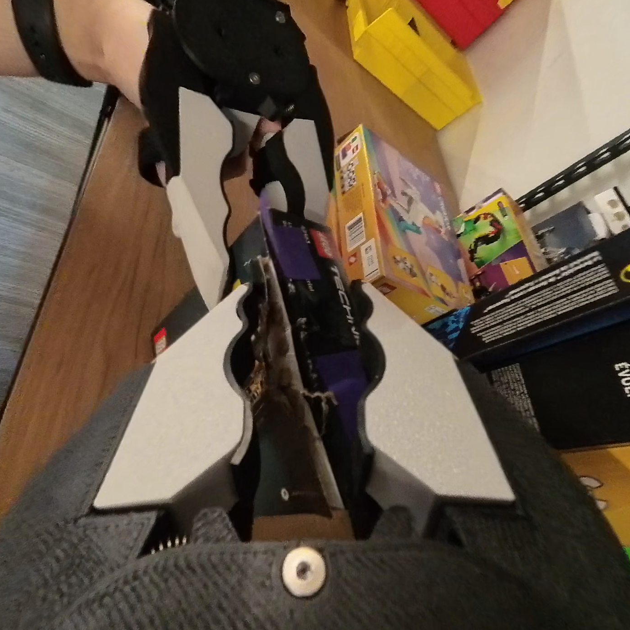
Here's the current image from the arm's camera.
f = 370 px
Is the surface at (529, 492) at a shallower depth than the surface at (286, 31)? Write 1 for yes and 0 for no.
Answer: 1
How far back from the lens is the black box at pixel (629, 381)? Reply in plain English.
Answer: Close to 24.6 cm.
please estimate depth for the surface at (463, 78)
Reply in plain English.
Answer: The surface at (463, 78) sits about 81.8 cm away.
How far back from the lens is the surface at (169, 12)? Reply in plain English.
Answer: 16.8 cm from the camera.
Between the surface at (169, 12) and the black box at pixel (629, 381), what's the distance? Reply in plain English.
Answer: 34.0 cm or so.
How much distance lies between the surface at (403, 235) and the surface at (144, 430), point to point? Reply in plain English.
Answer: 30.1 cm
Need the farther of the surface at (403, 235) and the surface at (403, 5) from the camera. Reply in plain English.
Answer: The surface at (403, 5) sits farther back.
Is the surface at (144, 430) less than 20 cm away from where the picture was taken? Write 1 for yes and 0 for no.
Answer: 1
